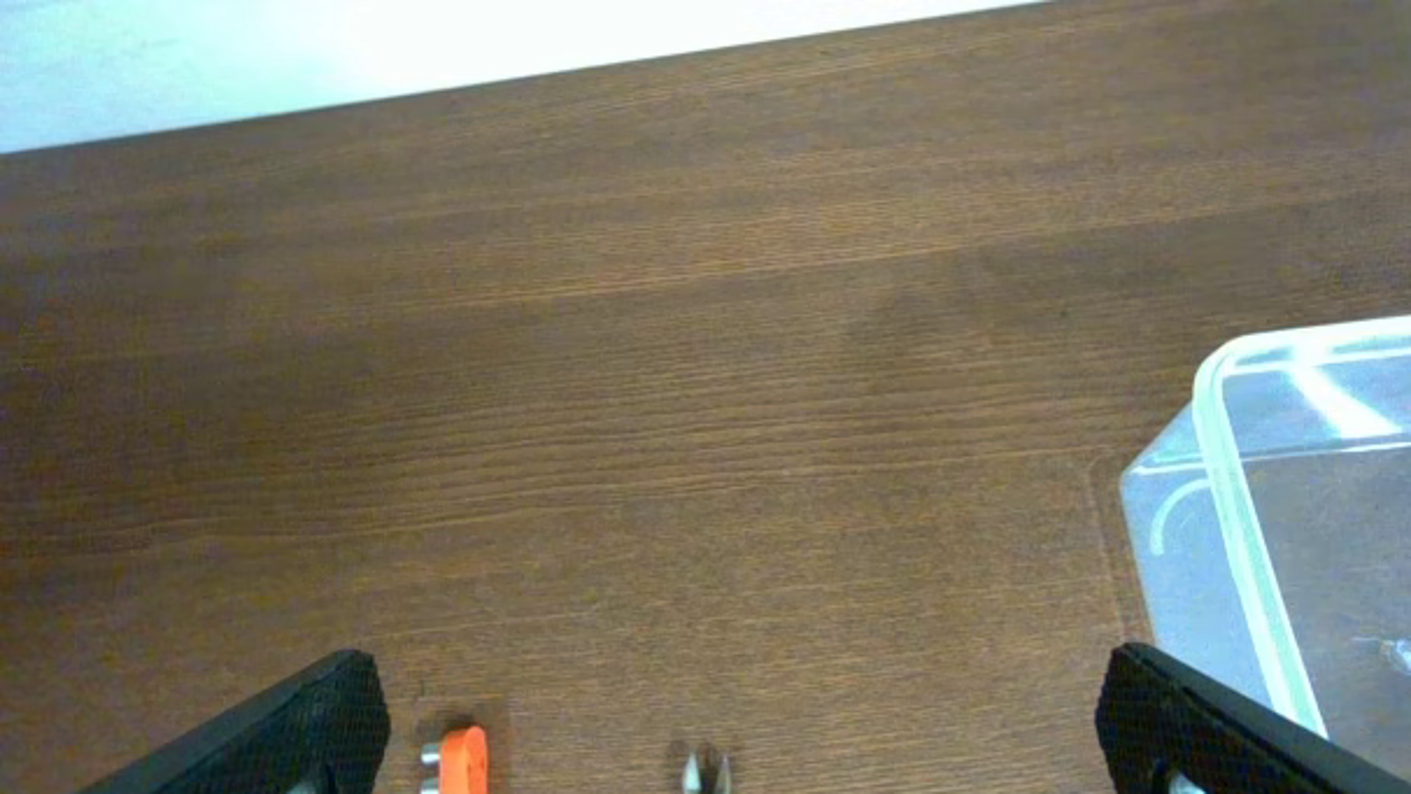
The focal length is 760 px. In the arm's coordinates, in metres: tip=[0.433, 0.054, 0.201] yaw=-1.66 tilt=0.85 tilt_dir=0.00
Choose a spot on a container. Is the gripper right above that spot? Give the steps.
Container: pixel (1307, 490)
Spot straight below the gripper: (801, 719)
Gap right in the picture ≈ 0.203 m
Gap up in the picture ≈ 0.084 m
Picture right, in the arm's axes = (cos(yaw), sin(yaw)) = (cos(-1.66), sin(-1.66)) = (-0.089, -0.996)
Picture up, in the arm's axes = (-sin(yaw), cos(yaw)) = (0.996, -0.089)
Move = gap right × picture right + gap up × picture up = 0.203 × (-0.089, -0.996) + 0.084 × (0.996, -0.089) = (0.066, -0.210) m
Goal = tip + move = (0.433, 0.054) + (0.066, -0.210) = (0.499, -0.156) m
Length of the move = √(0.066² + (-0.210)²) = 0.220 m
Lined up (within 0.02 m)? 0.220 ≥ 0.02, so no
